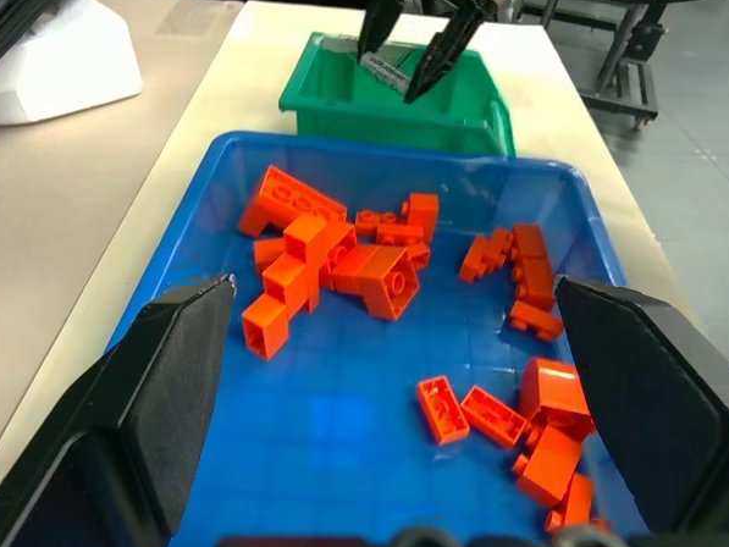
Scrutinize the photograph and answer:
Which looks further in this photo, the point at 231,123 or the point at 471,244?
the point at 231,123

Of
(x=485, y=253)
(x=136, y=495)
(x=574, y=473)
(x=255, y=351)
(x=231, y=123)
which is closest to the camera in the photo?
(x=136, y=495)

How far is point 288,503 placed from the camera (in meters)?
0.207

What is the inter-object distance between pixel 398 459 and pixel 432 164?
0.177 meters

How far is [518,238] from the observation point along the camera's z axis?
31.5cm

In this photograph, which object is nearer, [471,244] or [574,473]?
[574,473]

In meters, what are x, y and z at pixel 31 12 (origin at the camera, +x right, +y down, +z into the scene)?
(-0.242, -0.190, 0.339)

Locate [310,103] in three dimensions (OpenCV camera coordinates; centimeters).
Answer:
(-3.4, -10.9, 30.5)

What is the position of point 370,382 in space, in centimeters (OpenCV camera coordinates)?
(0.3, 5.7, 25.1)

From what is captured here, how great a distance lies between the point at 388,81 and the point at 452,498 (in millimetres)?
273

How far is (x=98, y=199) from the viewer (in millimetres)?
331

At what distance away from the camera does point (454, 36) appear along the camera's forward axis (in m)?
0.303

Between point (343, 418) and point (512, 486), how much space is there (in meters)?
0.084

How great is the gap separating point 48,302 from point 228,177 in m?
0.126

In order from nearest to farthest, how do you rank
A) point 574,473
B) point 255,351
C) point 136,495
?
point 136,495, point 574,473, point 255,351

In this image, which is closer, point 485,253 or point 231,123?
point 485,253

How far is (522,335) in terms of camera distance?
10.95 inches

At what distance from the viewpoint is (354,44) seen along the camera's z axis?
377mm

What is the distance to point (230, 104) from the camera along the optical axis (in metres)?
0.434

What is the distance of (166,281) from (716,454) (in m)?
0.216

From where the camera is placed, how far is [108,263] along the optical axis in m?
0.292

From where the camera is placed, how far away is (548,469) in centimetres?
21.4

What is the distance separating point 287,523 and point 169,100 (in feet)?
1.233
